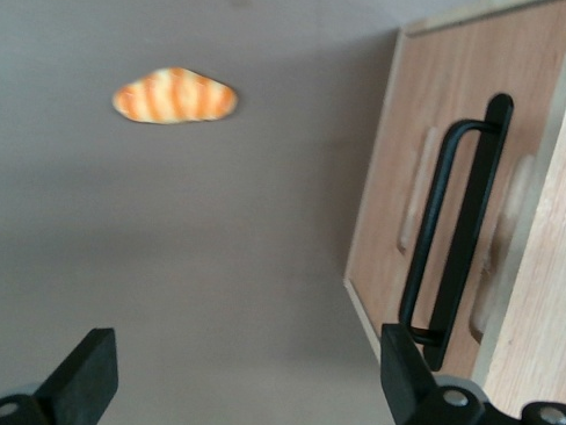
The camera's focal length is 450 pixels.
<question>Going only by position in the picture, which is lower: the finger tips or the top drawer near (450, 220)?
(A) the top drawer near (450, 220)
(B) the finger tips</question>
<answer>(B) the finger tips</answer>
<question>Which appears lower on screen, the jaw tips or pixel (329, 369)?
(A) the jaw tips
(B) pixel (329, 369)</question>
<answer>(B) pixel (329, 369)</answer>
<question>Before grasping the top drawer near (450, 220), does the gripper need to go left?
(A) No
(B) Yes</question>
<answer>(A) No</answer>
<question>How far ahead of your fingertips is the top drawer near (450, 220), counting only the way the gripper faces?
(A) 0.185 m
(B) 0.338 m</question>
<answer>(A) 0.185 m</answer>
